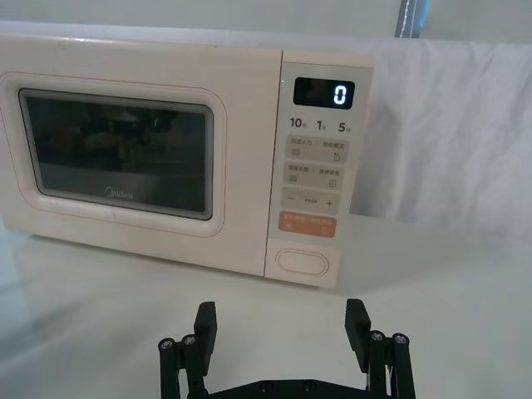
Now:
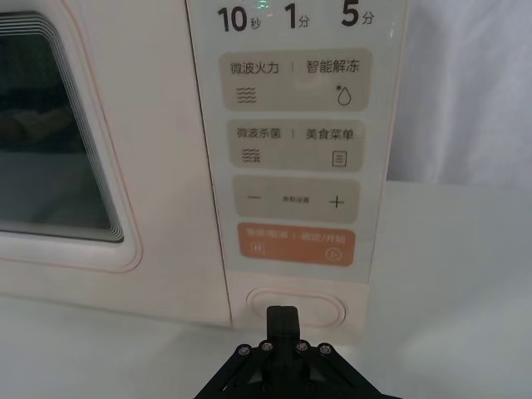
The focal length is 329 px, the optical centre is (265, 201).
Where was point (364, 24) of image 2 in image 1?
[346, 132]
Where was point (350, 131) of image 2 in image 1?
[338, 172]
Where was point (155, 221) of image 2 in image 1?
[235, 207]
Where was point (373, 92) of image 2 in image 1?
[348, 157]
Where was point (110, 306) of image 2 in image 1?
[188, 261]
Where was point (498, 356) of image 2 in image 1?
[408, 303]
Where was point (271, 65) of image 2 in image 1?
[308, 141]
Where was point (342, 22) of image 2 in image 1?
[338, 130]
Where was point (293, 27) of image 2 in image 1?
[319, 129]
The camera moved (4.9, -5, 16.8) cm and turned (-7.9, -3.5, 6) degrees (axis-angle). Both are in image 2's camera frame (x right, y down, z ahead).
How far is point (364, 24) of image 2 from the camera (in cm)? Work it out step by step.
Match in image 1: (346, 132)
Lens distortion: small
Corrected for the turn = (346, 132) rotated by (7.9, 3.5, -6) degrees = (361, 72)
Disparity in y = 72 - 24 = 48 px
Pixels from centre = 72 - 201 = -129 px
Depth = (focal length · move down - pixels from centre · move ahead) / disparity = (329 · (-5) - (-129) · 16.8) / 48 = (-1645 - (-2167.2)) / 48 = 522.2 / 48 = 10.9 cm
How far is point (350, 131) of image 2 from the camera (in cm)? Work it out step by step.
Match in image 1: (338, 172)
Lens distortion: small
Corrected for the turn = (338, 172) rotated by (7.9, 3.5, -6) degrees = (355, 116)
Disparity in y = 116 - 131 = -15 px
Pixels from centre = 116 - 201 = -85 px
Depth = (focal length · move down - pixels from centre · move ahead) / disparity = (329 · (-5) - (-85) · 16.8) / (-15) = (-1645 - (-1428)) / (-15) = -217 / (-15) = 14.5 cm
